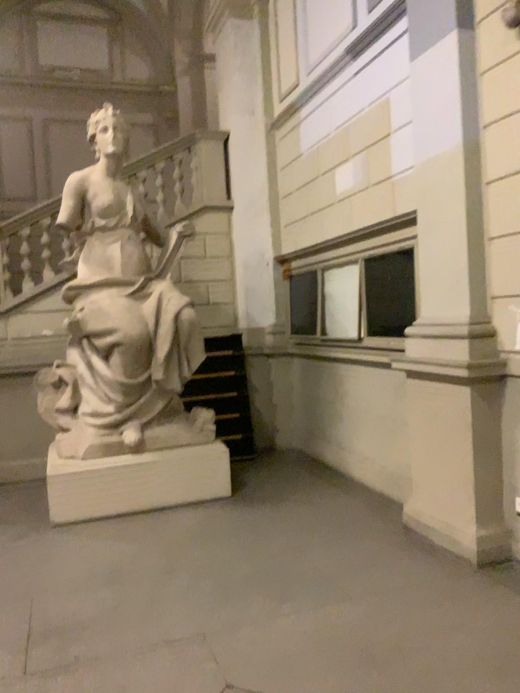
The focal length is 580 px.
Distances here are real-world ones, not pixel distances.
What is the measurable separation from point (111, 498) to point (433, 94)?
4039 millimetres

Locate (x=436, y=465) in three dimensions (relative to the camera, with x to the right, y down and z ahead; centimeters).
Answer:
(126, 90, 409)

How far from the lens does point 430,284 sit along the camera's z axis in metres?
4.16

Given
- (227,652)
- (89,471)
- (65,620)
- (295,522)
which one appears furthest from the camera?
(89,471)

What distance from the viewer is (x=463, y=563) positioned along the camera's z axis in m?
3.65

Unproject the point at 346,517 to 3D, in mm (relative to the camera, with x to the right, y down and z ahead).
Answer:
(690, 1401, 4539)

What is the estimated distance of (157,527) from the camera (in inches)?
177

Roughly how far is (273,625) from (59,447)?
2717 millimetres

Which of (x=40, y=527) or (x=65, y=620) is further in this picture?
(x=40, y=527)

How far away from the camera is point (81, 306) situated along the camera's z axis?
4.96m

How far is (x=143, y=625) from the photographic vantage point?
3.09m

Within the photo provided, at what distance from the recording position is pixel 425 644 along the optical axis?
9.16ft

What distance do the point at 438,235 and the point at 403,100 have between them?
127 cm

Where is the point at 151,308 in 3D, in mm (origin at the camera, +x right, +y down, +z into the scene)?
(-918, -260, 4945)

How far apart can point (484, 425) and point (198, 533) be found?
221 centimetres

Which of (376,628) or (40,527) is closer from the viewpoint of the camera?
(376,628)

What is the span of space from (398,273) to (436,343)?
1.03 meters

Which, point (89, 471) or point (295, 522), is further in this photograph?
point (89, 471)

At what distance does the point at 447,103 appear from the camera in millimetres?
3896

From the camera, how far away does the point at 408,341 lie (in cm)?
419

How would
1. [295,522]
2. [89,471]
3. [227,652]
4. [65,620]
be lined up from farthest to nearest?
1. [89,471]
2. [295,522]
3. [65,620]
4. [227,652]

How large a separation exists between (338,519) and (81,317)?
2.71 meters

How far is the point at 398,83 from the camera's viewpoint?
462 centimetres
